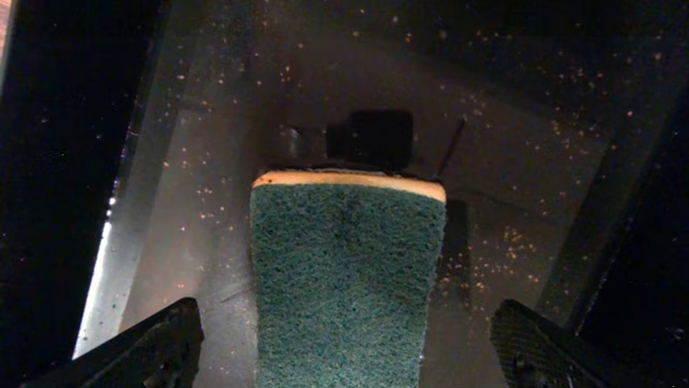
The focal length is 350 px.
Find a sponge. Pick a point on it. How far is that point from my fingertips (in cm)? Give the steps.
Where the fingertips would meet: pixel (343, 318), depth ≈ 9.5 cm
Sponge: pixel (348, 236), depth ≈ 10.5 cm
Forward = object depth - fingertip depth = 10.5 - 9.5 = 1.0 cm
Right of the fingertips ≈ 0.1 cm
Down from the fingertips ≈ -2.1 cm
Straight-line distance = √(forward² + right² + down²) = √(1.0² + 0.1² + (-2.1)²) = 2.3 cm
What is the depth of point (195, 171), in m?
0.122
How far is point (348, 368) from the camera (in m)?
0.112
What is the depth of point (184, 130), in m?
0.120
